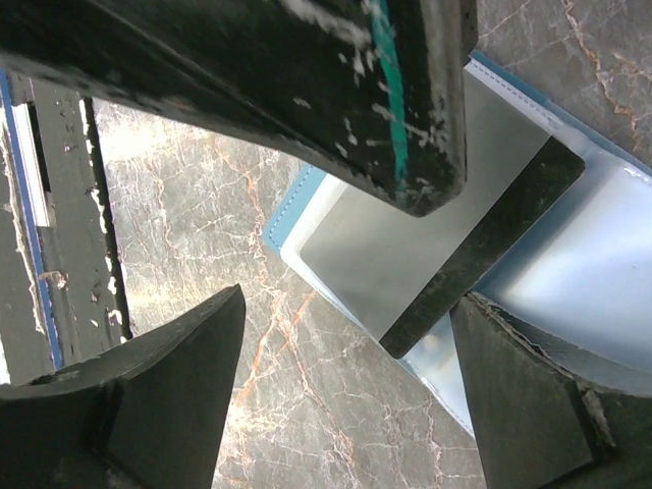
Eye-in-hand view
Euclidean pixel (354, 314)–pixel (124, 464) (millimetres):
98
farther from viewpoint pixel (509, 72) vs pixel (367, 416):
pixel (367, 416)
distance from camera to pixel (217, 283) (millimetres):
209
depth at pixel (118, 222) (millimetres):
235
pixel (124, 464) depth (millimetres):
73
point-to-point distance pixel (217, 283)–pixel (447, 257) (millimetres):
114
